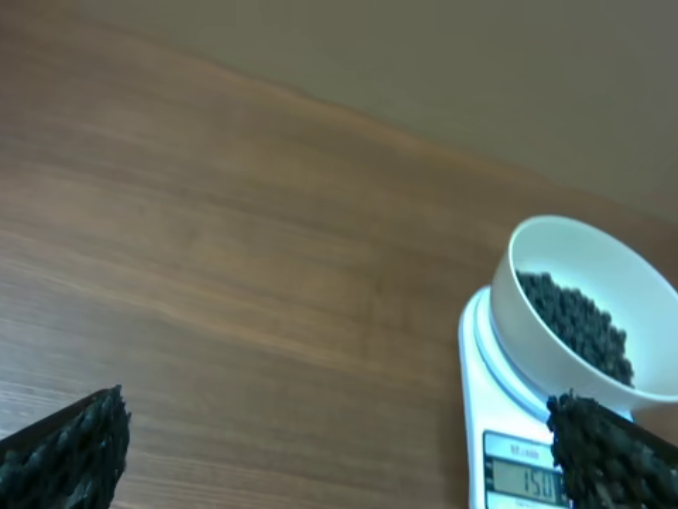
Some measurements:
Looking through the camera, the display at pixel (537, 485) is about 31 cm away.
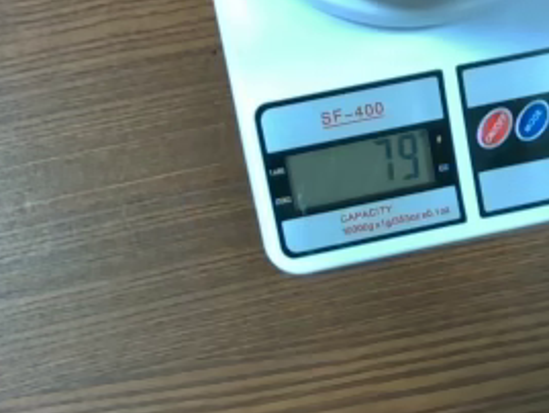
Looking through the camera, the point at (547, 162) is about 24 cm away.
